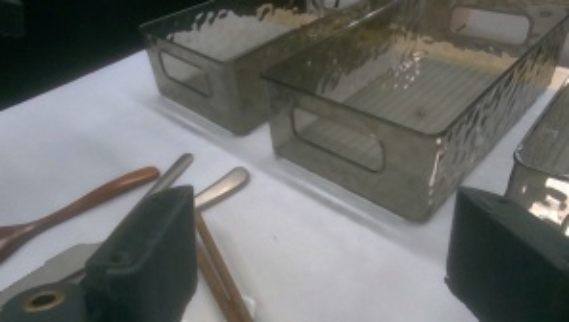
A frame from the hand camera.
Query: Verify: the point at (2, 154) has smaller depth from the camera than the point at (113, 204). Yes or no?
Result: No
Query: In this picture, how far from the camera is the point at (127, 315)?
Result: 6.4 cm
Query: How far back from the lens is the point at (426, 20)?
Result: 48.0 cm
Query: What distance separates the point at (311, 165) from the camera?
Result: 34.3 cm
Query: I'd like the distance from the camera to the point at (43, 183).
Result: 37.4 cm
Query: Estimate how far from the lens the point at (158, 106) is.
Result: 46.6 cm
